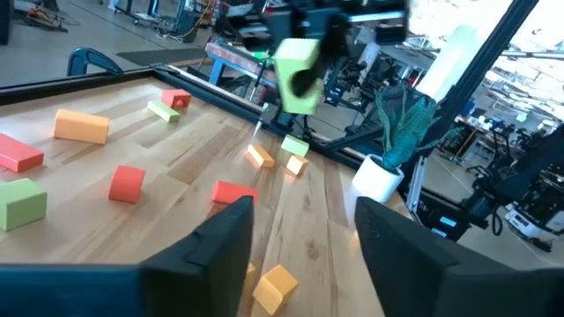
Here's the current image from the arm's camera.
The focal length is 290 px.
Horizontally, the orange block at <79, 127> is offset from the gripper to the left.
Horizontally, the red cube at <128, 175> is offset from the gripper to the left.
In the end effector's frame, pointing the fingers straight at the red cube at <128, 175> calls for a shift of 19.2 cm left and 7.3 cm down.
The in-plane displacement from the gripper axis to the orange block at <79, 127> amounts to 28.9 cm left and 3.3 cm down.
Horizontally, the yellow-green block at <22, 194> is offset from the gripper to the left.
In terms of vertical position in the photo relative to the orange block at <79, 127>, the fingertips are further down.
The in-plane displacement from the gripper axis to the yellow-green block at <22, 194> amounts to 24.2 cm left and 5.8 cm down.
